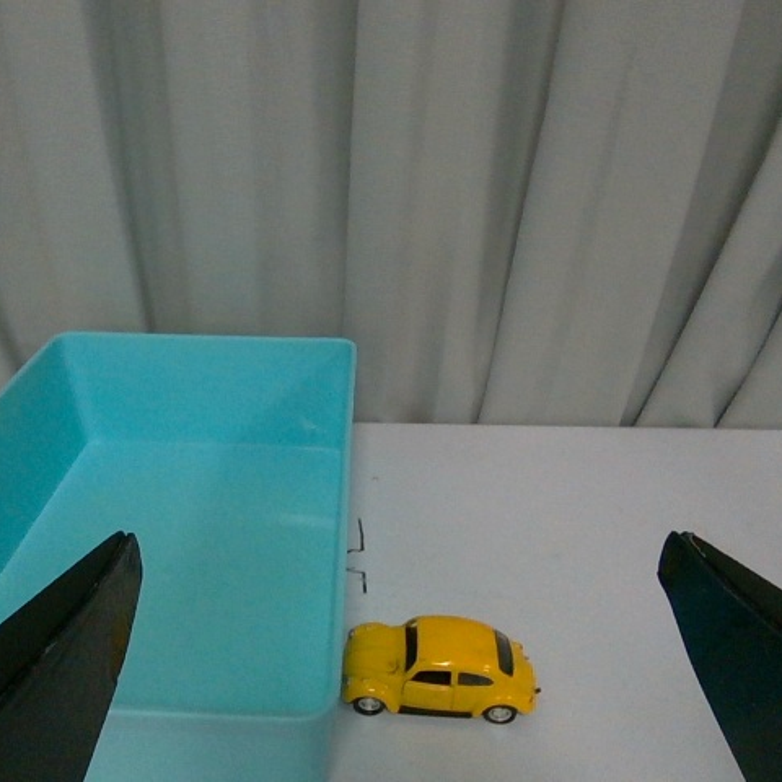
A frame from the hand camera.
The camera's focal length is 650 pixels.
Query: Is the bin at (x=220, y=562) at a distance of less than 80 cm from the tips of the gripper fingers? (yes/no)
Result: yes
Query: Straight-line distance, gripper fingertips to the toy? [centimeters] Number only.
Result: 26.5
